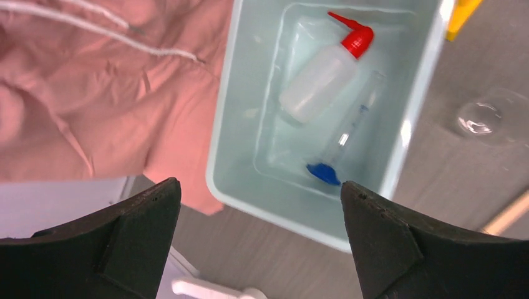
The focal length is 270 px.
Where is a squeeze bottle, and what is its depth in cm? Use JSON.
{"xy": [325, 75], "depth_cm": 36.3}
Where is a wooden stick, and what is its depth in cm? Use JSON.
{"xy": [508, 217], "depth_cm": 33.6}
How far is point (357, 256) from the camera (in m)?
0.12
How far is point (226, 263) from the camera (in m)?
0.53
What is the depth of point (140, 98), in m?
0.33
